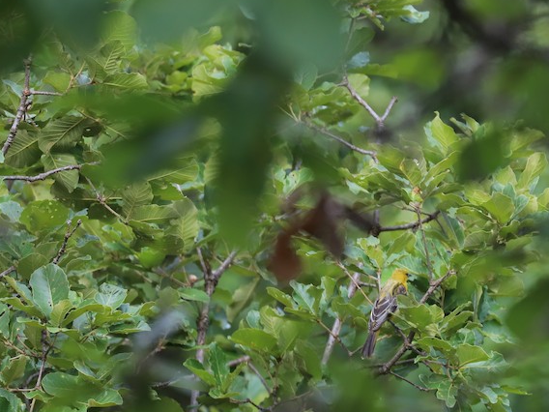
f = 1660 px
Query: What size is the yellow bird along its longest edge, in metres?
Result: 0.14 metres.
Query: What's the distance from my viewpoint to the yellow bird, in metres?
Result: 2.48 metres.
